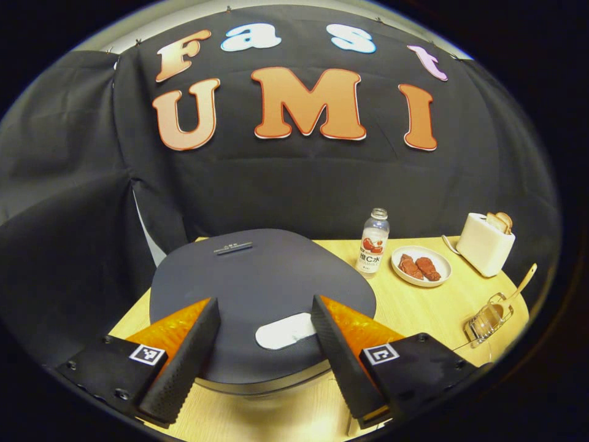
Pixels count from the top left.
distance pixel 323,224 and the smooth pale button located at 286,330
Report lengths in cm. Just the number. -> 56.3
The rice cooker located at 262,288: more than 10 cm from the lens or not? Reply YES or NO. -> YES
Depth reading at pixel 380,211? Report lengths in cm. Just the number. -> 39.8
